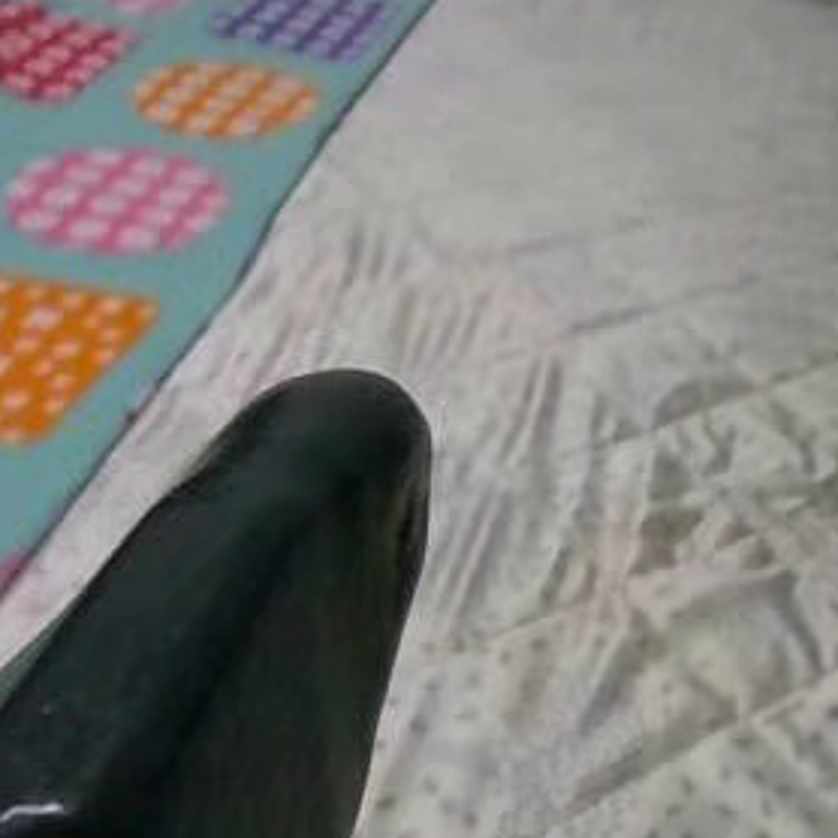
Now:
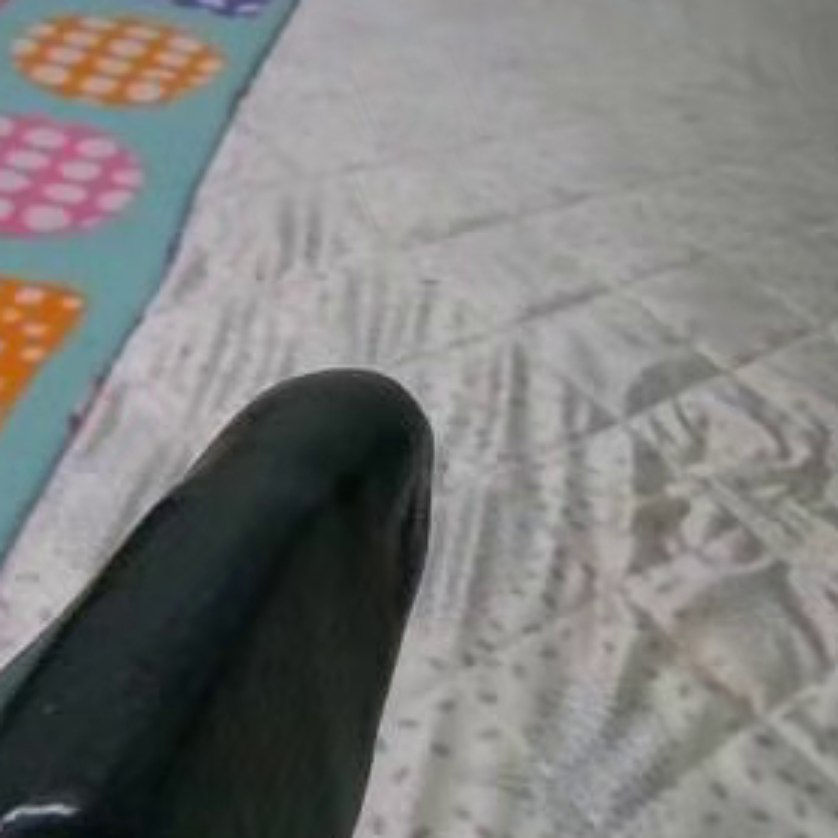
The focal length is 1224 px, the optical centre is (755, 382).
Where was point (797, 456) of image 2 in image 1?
[822, 471]
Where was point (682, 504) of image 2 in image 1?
[697, 512]
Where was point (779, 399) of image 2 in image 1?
[811, 416]
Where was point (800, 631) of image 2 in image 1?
[796, 638]
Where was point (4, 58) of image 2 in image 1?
[124, 99]
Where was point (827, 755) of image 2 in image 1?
[805, 759]
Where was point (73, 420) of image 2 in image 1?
[131, 415]
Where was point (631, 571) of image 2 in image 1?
[634, 572]
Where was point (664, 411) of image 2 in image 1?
[692, 423]
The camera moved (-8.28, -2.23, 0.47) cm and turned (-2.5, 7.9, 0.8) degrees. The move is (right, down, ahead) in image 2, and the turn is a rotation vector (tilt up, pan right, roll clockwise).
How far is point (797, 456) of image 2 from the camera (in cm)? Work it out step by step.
Match in image 1: (822, 471)
Lens distortion: small
Corrected for the turn = (822, 471) rotated by (2.5, -7.9, -0.8) degrees = (654, 418)
Parallax in x = 654 - 797 = -143 px
Pixels from centre = 654 - 755 = -101 px
Depth = (focal length · move right - pixels from centre · move ahead) / parallax = (1224 · (-8.28) - (-101) · 0.47) / (-143) = (-10134.72 - (-47.47)) / (-143) = -10087.25 / (-143) = 70.5 cm
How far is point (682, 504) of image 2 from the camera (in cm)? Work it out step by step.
Match in image 1: (697, 512)
Lens distortion: small
Corrected for the turn = (697, 512) rotated by (2.5, -7.9, -0.8) degrees = (528, 462)
Parallax in x = 528 - 682 = -154 px
Pixels from centre = 528 - 755 = -227 px
Depth = (focal length · move right - pixels from centre · move ahead) / parallax = (1224 · (-8.28) - (-227) · 0.47) / (-154) = (-10134.72 - (-106.69)) / (-154) = -10028.03 / (-154) = 65.1 cm
